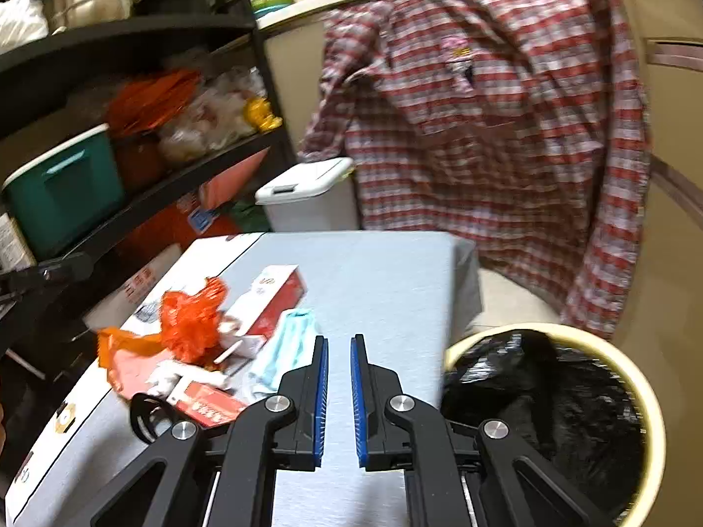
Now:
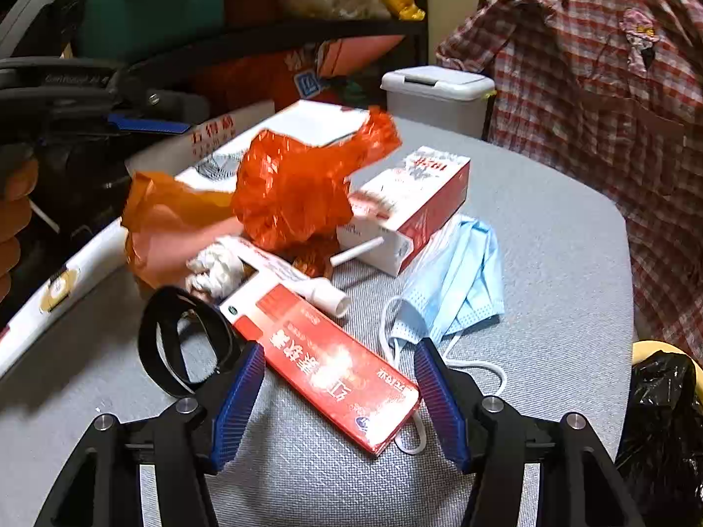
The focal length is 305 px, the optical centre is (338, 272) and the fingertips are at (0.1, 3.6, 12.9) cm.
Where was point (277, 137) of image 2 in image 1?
[174, 294]
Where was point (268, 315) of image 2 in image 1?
[190, 397]
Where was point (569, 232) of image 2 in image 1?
[389, 282]
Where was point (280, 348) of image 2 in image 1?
[197, 410]
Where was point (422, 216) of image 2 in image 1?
[263, 320]
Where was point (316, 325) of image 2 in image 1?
[212, 395]
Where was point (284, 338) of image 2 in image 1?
[198, 405]
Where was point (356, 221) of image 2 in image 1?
[225, 335]
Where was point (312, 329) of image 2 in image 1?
[211, 398]
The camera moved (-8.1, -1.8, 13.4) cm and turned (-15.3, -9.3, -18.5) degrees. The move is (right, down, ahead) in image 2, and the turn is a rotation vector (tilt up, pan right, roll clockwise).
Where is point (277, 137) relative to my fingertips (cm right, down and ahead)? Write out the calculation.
In image 1: (174, 294)
Lens distortion: too large to triangulate
Depth by eye ≈ 19.8 cm
Right of the camera ≈ -4.3 cm
Down from the camera ≈ -9.6 cm
From the fingertips = (right, down, depth) − fingertips = (-4.3, -9.6, 19.8) − (0.1, 3.6, 12.9) = (-4.4, -13.2, 6.9) cm
Between the fingers? no
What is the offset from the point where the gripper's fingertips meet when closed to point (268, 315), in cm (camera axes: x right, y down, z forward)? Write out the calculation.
In image 1: (190, 397)
Lens distortion: too large to triangulate
Depth by eye ≈ 14.5 cm
Right of the camera = (x − centre x) × depth / focal length = (268 − 338) × 14.5 / 305 = -3.3 cm
Down from the camera = (y − centre y) × depth / focal length = (315 − 272) × 14.5 / 305 = 2.0 cm
From the fingertips = (right, down, depth) − fingertips = (-3.3, 2.0, 14.5) − (0.1, 3.6, 12.9) = (-3.4, -1.6, 1.6) cm
Between the fingers? no
